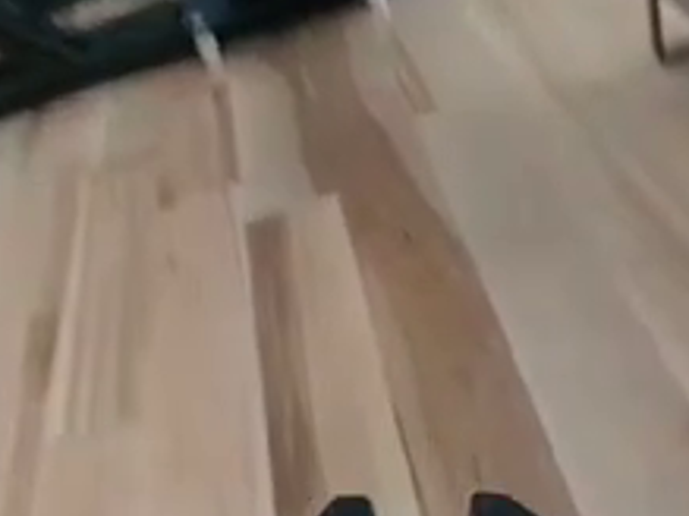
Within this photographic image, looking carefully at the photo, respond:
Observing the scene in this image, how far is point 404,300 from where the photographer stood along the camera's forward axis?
1.273ft

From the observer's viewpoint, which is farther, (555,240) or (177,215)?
(177,215)

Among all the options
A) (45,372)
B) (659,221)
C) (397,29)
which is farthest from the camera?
(397,29)

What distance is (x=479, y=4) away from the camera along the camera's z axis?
597 mm

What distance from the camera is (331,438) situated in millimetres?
337

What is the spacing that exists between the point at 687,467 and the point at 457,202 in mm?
175

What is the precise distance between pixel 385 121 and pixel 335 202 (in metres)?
0.071

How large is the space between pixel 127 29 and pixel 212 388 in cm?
36.3

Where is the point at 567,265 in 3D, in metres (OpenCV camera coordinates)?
(0.082, 0.003, 0.378)

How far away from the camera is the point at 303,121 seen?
0.540 m

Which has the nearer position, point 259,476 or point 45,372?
point 259,476

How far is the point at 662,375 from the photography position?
12.57 inches

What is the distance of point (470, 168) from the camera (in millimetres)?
454

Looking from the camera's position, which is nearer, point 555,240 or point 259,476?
point 259,476

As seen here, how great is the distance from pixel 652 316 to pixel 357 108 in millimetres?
233

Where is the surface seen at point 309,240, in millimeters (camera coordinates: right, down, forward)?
(-15, -7, 443)

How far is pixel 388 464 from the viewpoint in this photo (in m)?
0.321

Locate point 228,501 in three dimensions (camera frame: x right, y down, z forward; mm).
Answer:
(-38, 79, 326)

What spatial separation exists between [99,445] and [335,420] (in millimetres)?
91

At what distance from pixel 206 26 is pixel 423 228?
0.274 m

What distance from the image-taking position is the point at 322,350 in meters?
0.378

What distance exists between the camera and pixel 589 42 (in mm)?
521

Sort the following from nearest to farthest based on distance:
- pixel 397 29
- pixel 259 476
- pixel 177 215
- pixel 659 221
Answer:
pixel 259 476 → pixel 659 221 → pixel 177 215 → pixel 397 29
